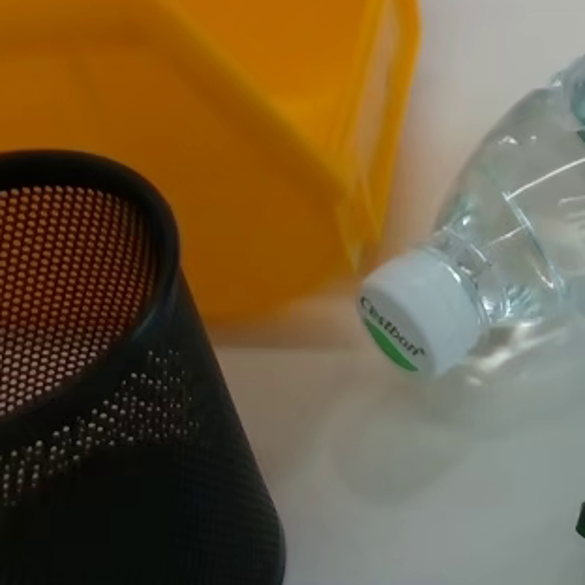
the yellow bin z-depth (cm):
27
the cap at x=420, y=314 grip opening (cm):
3
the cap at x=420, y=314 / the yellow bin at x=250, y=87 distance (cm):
7
